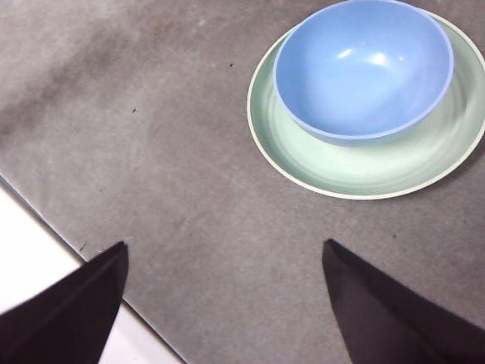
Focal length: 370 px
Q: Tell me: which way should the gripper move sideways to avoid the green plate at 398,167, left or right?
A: left
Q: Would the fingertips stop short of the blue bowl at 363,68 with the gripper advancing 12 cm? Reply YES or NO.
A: YES
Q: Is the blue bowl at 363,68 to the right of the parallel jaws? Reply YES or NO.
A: YES
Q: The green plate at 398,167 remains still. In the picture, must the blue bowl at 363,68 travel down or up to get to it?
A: down
